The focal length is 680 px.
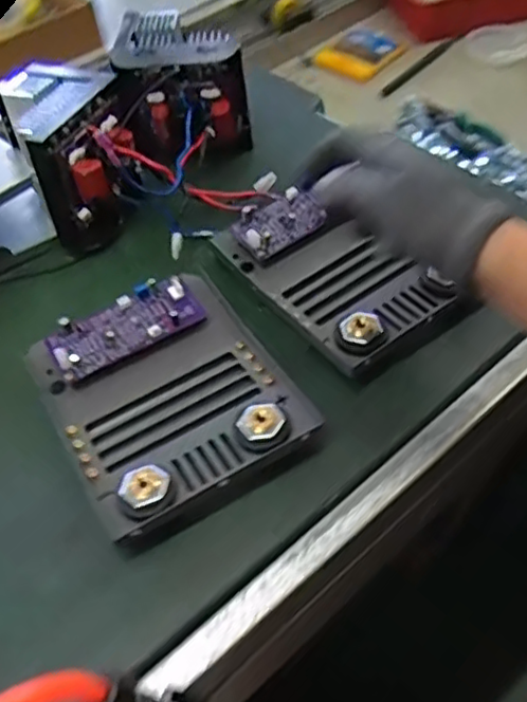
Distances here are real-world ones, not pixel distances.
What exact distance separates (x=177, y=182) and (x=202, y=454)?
0.25m

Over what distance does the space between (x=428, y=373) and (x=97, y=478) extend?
25.8 cm

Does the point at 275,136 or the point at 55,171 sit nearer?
the point at 55,171

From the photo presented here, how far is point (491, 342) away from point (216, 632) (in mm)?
294

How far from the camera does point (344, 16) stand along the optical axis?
3.096 feet

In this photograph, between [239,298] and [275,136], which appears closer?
[239,298]

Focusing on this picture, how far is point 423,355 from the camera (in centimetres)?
53.0

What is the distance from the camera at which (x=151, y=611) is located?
0.41 meters

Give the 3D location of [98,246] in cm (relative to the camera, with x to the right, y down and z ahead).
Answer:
(-14.6, -9.3, 60.9)

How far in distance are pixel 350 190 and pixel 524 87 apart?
579 millimetres

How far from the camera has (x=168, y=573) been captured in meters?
0.43

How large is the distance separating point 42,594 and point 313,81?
0.71 m

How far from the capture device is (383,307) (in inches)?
20.22

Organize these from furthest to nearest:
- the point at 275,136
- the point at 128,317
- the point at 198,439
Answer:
the point at 275,136 → the point at 128,317 → the point at 198,439

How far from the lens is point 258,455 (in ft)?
1.42

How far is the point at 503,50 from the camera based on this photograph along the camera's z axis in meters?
0.90

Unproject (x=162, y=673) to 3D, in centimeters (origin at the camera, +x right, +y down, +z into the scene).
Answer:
(-5.6, 17.8, 37.0)

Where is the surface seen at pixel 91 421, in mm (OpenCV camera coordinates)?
(-120, 49, 476)

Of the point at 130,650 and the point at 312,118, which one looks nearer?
the point at 130,650

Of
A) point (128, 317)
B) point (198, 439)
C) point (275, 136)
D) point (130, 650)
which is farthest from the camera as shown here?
point (275, 136)

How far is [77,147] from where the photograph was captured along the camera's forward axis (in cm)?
55.9

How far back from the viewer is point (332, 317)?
0.51 meters
